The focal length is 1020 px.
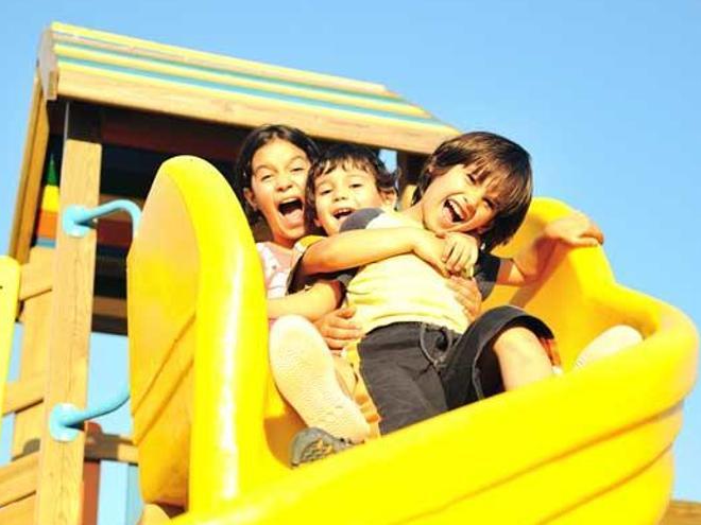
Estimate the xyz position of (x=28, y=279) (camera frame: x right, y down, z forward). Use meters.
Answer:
(-0.99, 0.05, 3.09)

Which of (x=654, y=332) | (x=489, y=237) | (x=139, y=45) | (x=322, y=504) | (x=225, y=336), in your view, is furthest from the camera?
(x=139, y=45)

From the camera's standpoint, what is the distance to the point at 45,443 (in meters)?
2.71

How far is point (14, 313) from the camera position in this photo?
2.99 meters

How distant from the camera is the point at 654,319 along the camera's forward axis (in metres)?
1.80

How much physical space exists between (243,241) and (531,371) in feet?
1.65

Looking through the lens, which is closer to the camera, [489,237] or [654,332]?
[654,332]

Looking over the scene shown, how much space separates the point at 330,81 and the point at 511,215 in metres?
2.32

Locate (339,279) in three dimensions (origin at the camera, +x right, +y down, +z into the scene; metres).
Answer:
(-0.02, 0.03, 1.96)

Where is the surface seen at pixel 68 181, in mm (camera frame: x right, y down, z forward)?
(-850, -243, 3049)

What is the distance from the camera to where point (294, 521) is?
3.82 ft

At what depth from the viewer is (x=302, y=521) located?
46.0 inches

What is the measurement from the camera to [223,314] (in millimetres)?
1469

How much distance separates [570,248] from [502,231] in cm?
16

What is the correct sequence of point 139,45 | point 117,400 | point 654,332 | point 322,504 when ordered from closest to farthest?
point 322,504 → point 654,332 → point 117,400 → point 139,45

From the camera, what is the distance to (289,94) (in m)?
3.65

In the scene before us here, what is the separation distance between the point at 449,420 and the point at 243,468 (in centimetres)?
30

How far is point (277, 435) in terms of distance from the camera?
154 cm

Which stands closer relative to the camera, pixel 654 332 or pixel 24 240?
pixel 654 332

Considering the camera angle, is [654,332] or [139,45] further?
[139,45]

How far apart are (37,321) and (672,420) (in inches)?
127

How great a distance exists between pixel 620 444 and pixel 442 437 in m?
0.32

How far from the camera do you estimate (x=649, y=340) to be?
1.55 meters
